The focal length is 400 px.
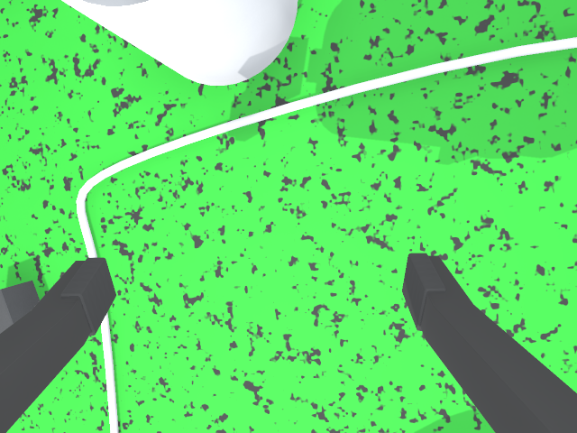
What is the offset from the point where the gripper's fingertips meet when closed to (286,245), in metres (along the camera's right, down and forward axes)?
(0.009, -0.004, 0.080)

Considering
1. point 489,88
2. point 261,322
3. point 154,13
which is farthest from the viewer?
point 261,322

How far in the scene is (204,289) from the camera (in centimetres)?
22.6

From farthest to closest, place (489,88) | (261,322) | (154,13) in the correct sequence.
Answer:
(261,322) > (489,88) > (154,13)

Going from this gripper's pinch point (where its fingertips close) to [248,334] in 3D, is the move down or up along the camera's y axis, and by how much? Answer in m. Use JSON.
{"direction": "down", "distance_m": 0.046}

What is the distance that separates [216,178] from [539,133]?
16.4 centimetres

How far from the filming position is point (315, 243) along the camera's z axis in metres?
0.21

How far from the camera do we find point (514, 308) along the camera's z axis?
0.20 metres

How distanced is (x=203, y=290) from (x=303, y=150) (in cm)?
9.7

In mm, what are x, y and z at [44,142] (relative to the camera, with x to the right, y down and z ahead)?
(-146, -45, 238)

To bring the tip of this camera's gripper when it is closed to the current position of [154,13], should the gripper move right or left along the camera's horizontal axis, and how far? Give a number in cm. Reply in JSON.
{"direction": "left", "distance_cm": 3.3}

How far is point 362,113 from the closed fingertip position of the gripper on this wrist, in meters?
0.11

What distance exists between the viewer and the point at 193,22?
14.1 cm

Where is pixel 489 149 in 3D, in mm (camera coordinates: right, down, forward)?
(98, -33, 194)

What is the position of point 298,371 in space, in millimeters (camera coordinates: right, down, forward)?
(6, 86, 220)

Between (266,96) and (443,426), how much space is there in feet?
0.65

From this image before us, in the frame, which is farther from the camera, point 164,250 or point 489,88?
point 164,250

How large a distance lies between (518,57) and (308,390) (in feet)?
0.66

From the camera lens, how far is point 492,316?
0.20 m

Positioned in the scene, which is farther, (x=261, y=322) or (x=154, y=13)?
(x=261, y=322)

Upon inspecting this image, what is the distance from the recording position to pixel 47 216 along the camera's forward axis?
24.2 centimetres

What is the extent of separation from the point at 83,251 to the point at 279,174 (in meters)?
0.13

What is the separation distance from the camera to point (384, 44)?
0.653 feet

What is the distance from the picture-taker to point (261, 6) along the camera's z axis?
6.36 inches

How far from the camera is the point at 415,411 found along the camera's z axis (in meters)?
0.21

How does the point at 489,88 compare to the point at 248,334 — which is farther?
the point at 248,334

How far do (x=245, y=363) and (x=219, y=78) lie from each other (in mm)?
156
